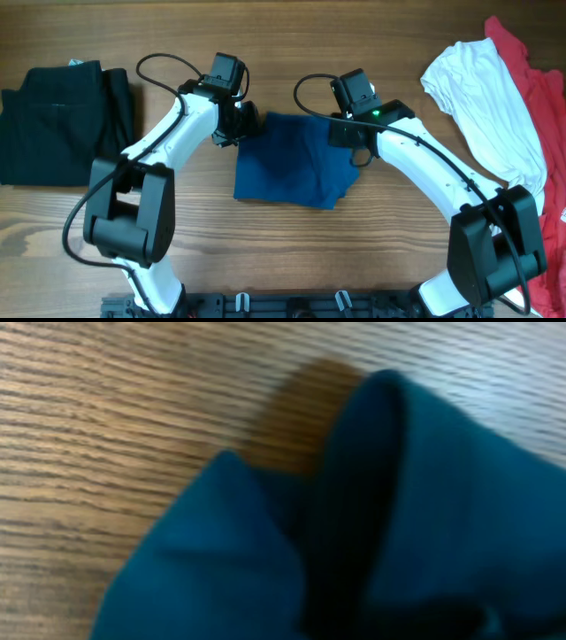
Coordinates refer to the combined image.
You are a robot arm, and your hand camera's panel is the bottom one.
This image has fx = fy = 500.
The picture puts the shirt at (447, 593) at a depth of 5.8 inches.
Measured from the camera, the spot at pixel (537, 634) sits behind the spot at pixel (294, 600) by 1.9 inches.
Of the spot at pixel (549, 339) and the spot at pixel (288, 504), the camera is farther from the spot at pixel (549, 339).
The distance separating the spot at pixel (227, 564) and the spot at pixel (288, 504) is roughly 1.1 inches.
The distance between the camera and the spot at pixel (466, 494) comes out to 5.6 inches.
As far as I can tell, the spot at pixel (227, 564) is 4.4 inches from the camera.
